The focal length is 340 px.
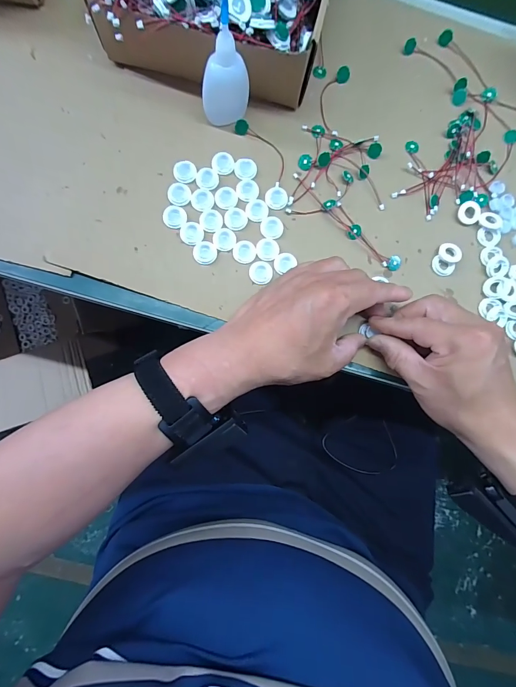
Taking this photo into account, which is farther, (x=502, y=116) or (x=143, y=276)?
(x=502, y=116)

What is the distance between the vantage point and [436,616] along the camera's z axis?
3.229 feet

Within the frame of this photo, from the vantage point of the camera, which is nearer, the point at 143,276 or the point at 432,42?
the point at 143,276

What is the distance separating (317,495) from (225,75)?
460mm

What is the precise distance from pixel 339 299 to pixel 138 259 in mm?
195

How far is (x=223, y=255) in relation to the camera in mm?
334

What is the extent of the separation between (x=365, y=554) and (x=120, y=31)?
1.802 feet

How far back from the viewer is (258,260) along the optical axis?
1.104ft

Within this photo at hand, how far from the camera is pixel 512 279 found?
0.342m

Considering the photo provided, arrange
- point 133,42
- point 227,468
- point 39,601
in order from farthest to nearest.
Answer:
1. point 39,601
2. point 227,468
3. point 133,42

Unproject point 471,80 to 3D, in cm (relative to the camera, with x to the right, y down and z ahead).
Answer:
(23.8, -29.3, 37.5)

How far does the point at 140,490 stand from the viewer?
1.406 ft

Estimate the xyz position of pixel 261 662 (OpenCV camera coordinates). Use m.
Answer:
(0.003, 0.223, 0.236)

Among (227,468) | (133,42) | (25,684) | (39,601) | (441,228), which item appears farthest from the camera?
(39,601)

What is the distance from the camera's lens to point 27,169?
0.331m

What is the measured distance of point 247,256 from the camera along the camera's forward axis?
0.335 meters

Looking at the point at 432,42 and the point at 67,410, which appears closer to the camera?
the point at 67,410

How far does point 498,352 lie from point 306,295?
0.151 m

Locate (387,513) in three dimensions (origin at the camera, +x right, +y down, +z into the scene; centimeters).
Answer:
(16.0, 21.0, 41.6)

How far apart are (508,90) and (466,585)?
4.019 feet

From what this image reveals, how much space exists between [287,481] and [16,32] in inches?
22.70

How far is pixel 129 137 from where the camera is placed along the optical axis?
34.0 centimetres

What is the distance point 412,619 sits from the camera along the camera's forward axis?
305mm
